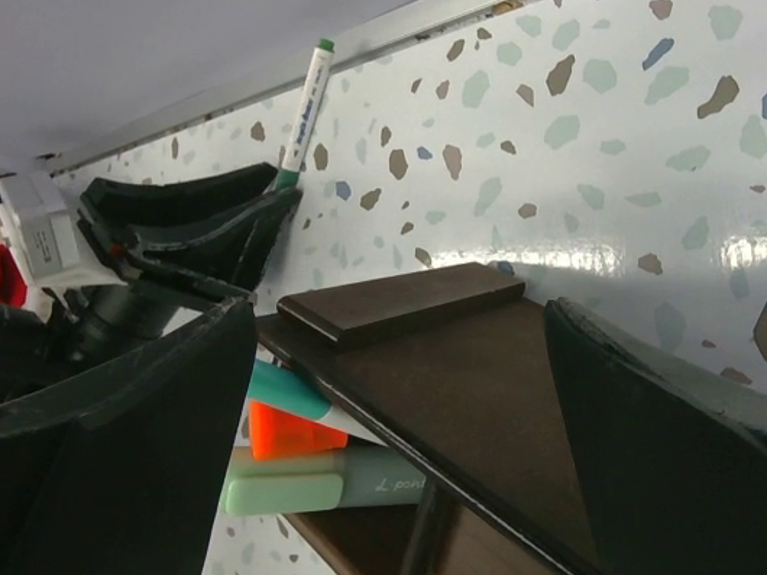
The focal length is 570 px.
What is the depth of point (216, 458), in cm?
11.7
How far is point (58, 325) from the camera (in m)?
0.354
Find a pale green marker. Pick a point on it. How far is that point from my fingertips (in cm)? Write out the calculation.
Where the fingertips would meet: at (398, 307), depth: about 14.9 cm
Pale green marker: at (320, 70), depth: about 39.2 cm
Ahead = object depth - fingertip depth = 39.2 - 14.9 = 24.3 cm
Right of the fingertips: about -5.6 cm
Down from the fingertips: about -13.4 cm
Total distance = sqrt(ahead^2 + right^2 + down^2) = sqrt(24.3^2 + (-5.6)^2 + (-13.4)^2) = 28.3 cm
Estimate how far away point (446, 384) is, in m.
0.184
